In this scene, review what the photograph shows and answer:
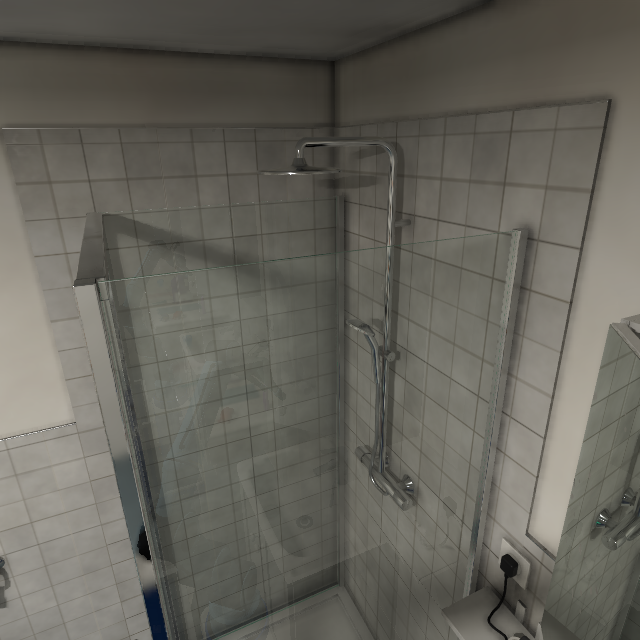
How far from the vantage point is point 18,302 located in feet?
4.307

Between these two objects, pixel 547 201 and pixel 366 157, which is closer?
pixel 547 201

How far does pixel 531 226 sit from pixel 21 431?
5.147ft

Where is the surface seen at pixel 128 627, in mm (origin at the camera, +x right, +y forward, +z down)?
(-787, 1845, 1264)

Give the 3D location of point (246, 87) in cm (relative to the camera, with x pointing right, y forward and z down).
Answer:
(-22.7, 138.6, -71.8)

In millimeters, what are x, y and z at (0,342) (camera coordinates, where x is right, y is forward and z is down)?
(-944, 1326, 66)

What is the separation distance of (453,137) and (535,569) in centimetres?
100.4

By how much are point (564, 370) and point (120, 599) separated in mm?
1862

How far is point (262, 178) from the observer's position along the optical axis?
1.488m

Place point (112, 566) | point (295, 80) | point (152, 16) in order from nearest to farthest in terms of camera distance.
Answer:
point (152, 16) → point (295, 80) → point (112, 566)

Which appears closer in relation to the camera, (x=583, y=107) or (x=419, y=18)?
(x=583, y=107)

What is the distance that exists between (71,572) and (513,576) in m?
1.533

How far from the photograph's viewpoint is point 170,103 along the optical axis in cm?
131.3

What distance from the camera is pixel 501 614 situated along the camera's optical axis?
1.101 meters

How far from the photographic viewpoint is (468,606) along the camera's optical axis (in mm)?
1121

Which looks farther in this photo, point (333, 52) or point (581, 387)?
point (333, 52)

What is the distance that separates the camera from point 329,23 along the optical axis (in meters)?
1.022

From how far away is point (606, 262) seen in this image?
763 millimetres

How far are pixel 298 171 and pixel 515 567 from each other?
1031 millimetres

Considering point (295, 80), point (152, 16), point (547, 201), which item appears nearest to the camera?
point (547, 201)

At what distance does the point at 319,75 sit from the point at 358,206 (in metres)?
0.445

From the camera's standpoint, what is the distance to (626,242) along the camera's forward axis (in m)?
0.728

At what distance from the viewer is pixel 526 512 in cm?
101.8
